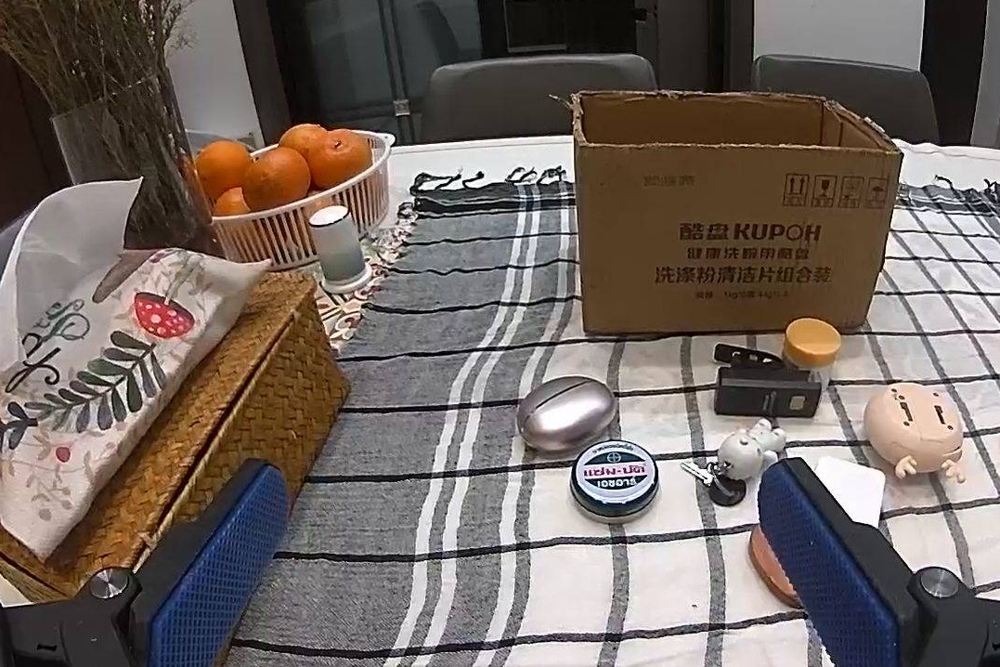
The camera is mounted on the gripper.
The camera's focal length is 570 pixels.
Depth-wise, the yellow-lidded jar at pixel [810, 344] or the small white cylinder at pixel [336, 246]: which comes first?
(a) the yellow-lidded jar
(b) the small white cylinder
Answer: (a) the yellow-lidded jar
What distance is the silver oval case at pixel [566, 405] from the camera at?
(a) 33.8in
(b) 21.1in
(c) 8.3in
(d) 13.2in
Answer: (d) 13.2in
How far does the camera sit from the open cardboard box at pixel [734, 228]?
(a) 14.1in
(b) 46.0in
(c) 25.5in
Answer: (a) 14.1in
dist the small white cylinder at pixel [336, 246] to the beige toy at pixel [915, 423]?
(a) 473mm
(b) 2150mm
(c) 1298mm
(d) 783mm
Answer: (a) 473mm
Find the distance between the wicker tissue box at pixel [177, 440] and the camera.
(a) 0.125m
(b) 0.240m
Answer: (b) 0.240m
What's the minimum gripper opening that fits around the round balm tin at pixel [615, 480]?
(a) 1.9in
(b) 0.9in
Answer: (a) 1.9in
